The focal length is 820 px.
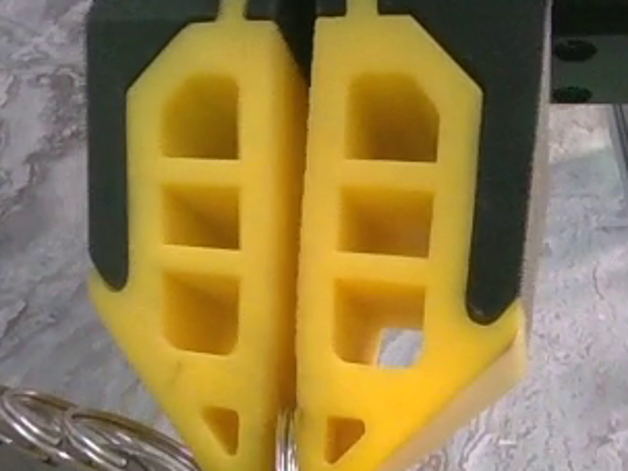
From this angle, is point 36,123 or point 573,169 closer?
point 573,169

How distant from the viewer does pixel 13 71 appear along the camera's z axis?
54.5 centimetres

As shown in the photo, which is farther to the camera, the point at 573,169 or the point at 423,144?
the point at 573,169

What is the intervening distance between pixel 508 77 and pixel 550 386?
9.62 inches

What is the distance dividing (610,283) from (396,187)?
0.935 ft

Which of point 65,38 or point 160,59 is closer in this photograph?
point 160,59

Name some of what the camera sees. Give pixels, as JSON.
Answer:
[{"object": "keyring", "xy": [287, 461]}]

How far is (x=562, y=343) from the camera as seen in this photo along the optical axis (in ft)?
1.075

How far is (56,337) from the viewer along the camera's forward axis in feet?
1.136

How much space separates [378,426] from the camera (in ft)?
0.308

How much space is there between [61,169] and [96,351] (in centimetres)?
14.7

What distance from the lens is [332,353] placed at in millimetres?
95

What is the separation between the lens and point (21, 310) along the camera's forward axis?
36.1 centimetres

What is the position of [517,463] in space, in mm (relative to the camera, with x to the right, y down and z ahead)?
(70, 79, 286)

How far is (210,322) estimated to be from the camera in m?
0.109

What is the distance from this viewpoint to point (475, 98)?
0.293ft

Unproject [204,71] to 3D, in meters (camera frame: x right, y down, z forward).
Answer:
(-0.013, -0.020, 0.098)
